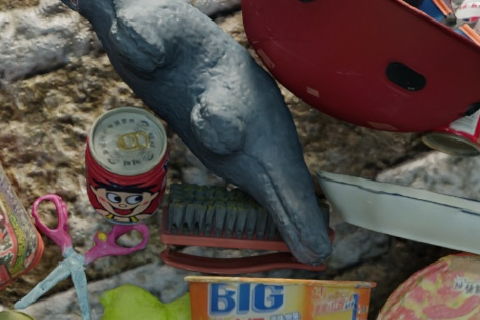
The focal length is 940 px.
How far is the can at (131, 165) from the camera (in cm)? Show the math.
Edge pixels: (127, 106), (127, 223)
Real span across the line of sight ≈ 9.5 cm
Span in pixels = 223 − 106 = 117 px
Depth = focal length × real span / span in pixels = 940 × 9.5 / 117 = 76.3 cm
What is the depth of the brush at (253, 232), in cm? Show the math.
Edge pixels: (163, 251), (323, 269)
Real span across the line of sight ≈ 13.4 cm
Span in pixels = √((323 − 163)² + (269 − 251)²) = 161 px
Depth = focal length × real span / span in pixels = 940 × 13.4 / 161 = 78.2 cm
